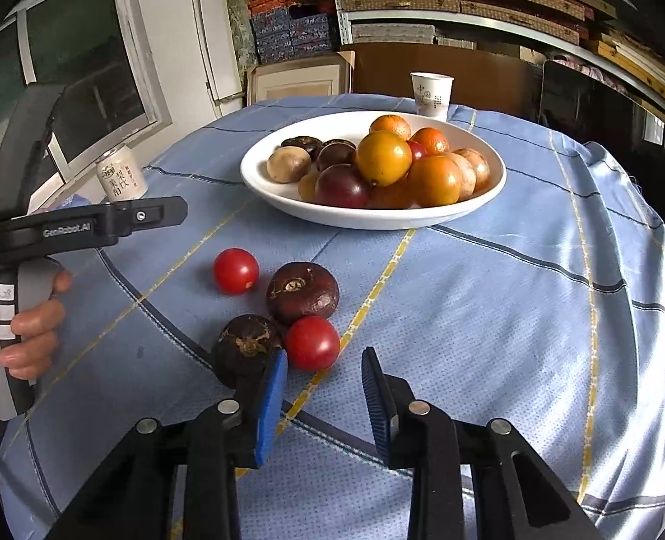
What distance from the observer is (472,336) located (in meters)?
0.14

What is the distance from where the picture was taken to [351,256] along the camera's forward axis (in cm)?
19.4

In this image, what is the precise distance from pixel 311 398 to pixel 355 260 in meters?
0.10

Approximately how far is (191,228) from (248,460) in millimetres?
241

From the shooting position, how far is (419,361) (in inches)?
5.35

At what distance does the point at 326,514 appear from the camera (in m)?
0.08

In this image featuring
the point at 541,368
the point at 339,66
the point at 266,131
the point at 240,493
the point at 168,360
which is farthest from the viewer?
the point at 339,66

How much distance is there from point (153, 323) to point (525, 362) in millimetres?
246

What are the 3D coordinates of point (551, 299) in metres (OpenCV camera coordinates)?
(0.153, 0.018, 0.148)

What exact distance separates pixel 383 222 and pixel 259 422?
138mm

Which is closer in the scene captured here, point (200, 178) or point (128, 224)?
point (128, 224)

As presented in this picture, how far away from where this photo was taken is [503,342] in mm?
135

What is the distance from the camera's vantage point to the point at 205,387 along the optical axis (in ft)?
0.44

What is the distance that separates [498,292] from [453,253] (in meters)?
0.04

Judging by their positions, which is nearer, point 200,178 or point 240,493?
point 240,493

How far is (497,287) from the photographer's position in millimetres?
162

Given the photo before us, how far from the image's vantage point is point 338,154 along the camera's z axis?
0.744ft

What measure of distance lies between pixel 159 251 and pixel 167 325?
10.0 centimetres

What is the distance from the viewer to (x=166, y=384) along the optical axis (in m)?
0.14

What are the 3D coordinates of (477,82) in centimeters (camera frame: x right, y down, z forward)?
(62.1, -81.3, 86.9)

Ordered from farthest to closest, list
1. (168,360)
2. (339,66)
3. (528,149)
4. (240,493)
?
(339,66) → (528,149) → (168,360) → (240,493)

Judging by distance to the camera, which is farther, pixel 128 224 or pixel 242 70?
pixel 242 70

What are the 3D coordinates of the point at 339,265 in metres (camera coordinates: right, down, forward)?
(0.005, -0.003, 0.189)
